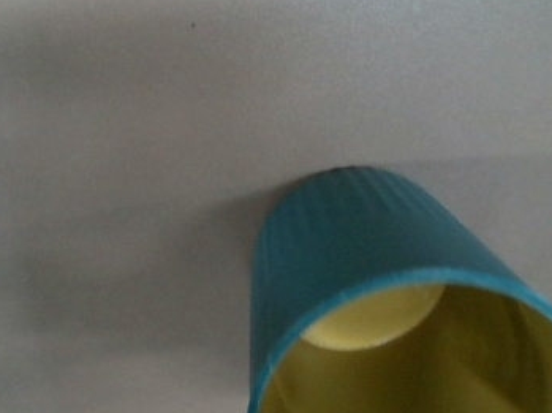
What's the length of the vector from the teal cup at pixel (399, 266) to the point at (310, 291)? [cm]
Around 2.2 cm, point to point.
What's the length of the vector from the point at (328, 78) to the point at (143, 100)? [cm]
Around 6.3 cm, point to point.
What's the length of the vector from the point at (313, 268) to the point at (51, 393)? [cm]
Around 14.6 cm, point to point.
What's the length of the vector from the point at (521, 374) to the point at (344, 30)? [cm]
Around 11.8 cm, point to point.
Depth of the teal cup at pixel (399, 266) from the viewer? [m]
0.147 m from the camera.
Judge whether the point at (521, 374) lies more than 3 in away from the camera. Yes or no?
Yes.
